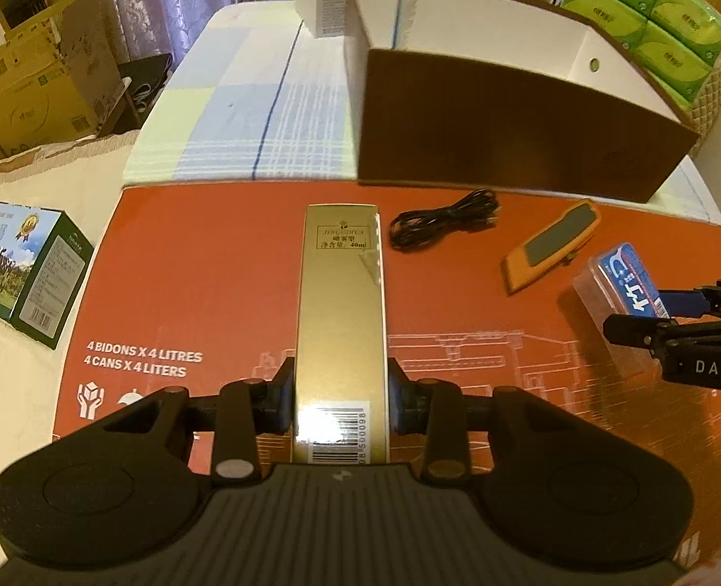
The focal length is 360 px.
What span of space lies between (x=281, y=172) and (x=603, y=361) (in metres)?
0.30

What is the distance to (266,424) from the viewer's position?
10.0 centimetres

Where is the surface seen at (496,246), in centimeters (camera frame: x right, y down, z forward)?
(10.7, -3.6, 26.7)

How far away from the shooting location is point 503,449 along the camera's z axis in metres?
0.08

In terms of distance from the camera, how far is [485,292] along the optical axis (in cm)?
24.7

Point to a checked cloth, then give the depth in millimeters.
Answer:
(264, 115), 311 millimeters

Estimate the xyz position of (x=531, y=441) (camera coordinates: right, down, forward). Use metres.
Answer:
(0.036, 0.032, 0.066)

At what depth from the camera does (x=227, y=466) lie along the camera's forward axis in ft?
0.20

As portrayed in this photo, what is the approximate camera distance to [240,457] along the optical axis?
0.212ft

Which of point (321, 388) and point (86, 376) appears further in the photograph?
point (86, 376)

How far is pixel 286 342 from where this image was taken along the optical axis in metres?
0.22

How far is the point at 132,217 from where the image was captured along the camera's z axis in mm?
253

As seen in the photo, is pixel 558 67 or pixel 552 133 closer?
pixel 552 133

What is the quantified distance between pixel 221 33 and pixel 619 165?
0.53m

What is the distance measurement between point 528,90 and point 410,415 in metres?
0.22

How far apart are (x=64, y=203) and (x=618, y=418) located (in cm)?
94.8

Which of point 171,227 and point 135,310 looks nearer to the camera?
point 135,310

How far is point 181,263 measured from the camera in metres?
0.24
